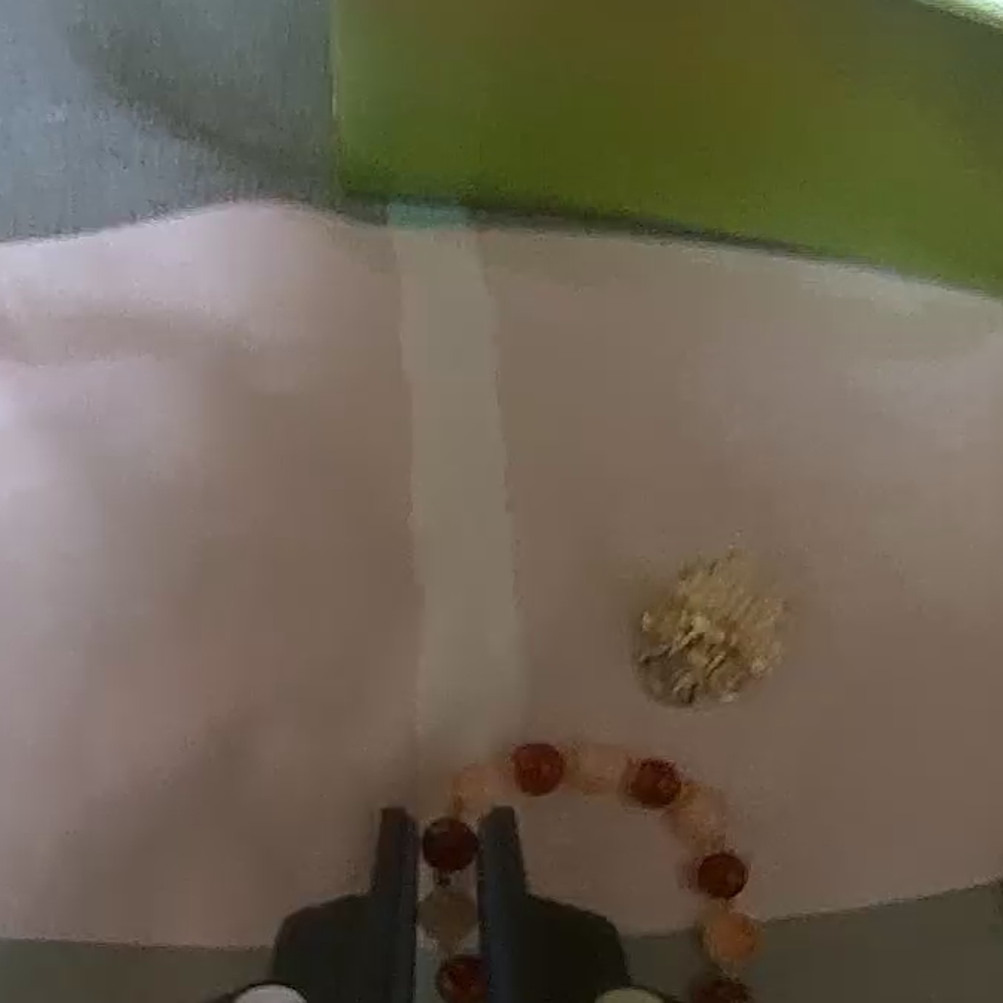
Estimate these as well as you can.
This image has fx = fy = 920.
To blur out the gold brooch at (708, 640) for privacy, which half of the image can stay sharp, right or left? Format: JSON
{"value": "left"}
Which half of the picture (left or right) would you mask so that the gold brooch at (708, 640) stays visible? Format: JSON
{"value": "left"}
